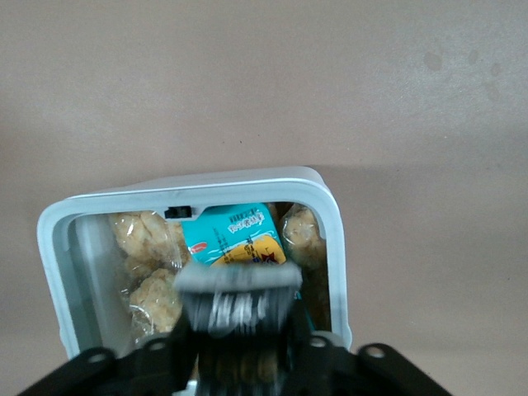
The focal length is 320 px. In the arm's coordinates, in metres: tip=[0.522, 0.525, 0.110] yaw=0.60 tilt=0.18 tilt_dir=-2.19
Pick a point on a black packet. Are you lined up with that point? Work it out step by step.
Black packet: at (237, 297)
Spot straight below the gripper: (245, 315)
Gap right in the picture ≈ 0.002 m
Gap up in the picture ≈ 0.023 m
Picture right, in the arm's axes = (cos(yaw), sin(yaw)) = (cos(0.60), sin(0.60)) = (0.825, 0.565)
Picture up, in the arm's axes = (-sin(yaw), cos(yaw)) = (-0.565, 0.825)
Move = gap right · picture right + gap up · picture up = 0.002 · (0.825, 0.565) + 0.023 · (-0.565, 0.825) = (-0.011, 0.020) m
Target = tip + move = (0.522, 0.525) + (-0.011, 0.020) = (0.511, 0.545) m
Distance to move = √((-0.011)² + 0.020²) = 0.023 m
Lined up (within 0.02 m)? 0.023 ≥ 0.02, so no
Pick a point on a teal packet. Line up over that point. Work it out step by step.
Teal packet: at (238, 234)
Spot straight below the gripper: (245, 315)
Gap right in the picture ≈ -0.002 m
Gap up in the picture ≈ 0.043 m
Picture right, in the arm's axes = (cos(yaw), sin(yaw)) = (cos(0.60), sin(0.60)) = (0.825, 0.565)
Picture up, in the arm's axes = (-sin(yaw), cos(yaw)) = (-0.565, 0.825)
Move = gap right · picture right + gap up · picture up = -0.002 · (0.825, 0.565) + 0.043 · (-0.565, 0.825) = (-0.026, 0.034) m
Target = tip + move = (0.522, 0.525) + (-0.026, 0.034) = (0.496, 0.559) m
Distance to move = √((-0.026)² + 0.034²) = 0.043 m
Lined up before moving (within 0.02 m)? 0.043 ≥ 0.02, so no
